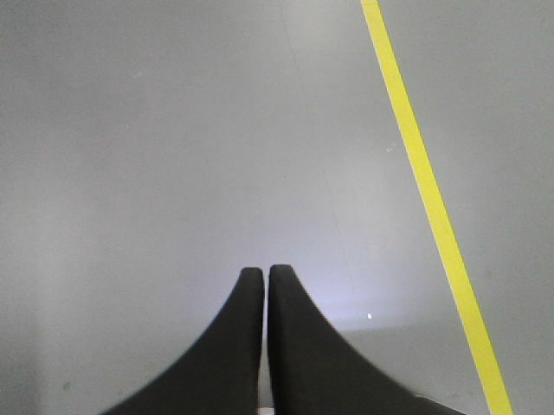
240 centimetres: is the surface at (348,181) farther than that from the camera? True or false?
False

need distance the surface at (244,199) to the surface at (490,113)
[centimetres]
Estimated: 71.7 centimetres.

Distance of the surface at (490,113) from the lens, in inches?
46.4 inches, roughly.

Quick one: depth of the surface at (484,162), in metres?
It's about 1.128 metres away.

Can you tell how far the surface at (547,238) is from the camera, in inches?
Estimated at 36.0 inches.

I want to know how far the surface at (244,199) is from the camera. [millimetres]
It's roughly 1056 millimetres from the lens.

